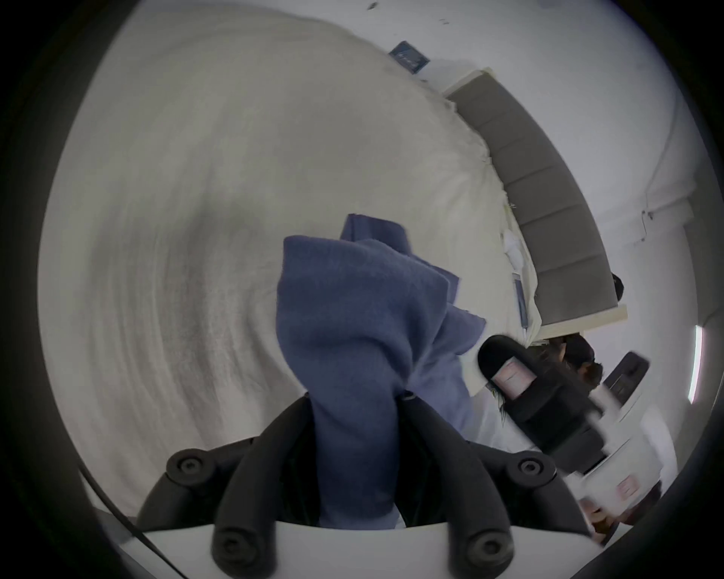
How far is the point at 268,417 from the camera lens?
0.107m

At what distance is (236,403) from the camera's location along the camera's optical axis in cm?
9.8

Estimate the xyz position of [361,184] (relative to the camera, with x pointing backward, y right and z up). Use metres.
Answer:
(-0.188, -0.001, 0.101)

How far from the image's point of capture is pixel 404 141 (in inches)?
10.46

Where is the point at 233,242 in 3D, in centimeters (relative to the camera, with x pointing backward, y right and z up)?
(-11.0, -7.7, 2.9)

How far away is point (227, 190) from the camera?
0.364 ft

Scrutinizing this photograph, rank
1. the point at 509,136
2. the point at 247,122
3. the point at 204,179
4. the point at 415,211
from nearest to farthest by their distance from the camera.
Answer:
the point at 204,179
the point at 247,122
the point at 415,211
the point at 509,136

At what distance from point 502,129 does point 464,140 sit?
0.806 feet

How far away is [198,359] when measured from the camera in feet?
0.286

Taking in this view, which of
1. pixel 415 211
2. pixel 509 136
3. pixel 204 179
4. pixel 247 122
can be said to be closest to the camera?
pixel 204 179

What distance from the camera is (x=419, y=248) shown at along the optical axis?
0.224 meters

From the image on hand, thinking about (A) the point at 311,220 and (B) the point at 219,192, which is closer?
(B) the point at 219,192

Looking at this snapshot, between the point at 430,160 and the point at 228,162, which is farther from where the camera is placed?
the point at 430,160

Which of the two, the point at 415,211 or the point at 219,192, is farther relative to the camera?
the point at 415,211

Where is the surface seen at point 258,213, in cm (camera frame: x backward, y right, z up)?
(-12.3, -6.8, 5.0)

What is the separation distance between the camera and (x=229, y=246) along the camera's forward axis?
0.108m

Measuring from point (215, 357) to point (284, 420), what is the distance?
5.4cm

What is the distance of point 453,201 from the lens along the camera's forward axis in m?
0.310

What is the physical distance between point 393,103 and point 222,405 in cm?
47.9

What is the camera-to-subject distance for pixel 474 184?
0.407m

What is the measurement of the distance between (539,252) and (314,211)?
682mm

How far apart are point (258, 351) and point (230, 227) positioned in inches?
2.98

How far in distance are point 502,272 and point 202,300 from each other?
0.494 m
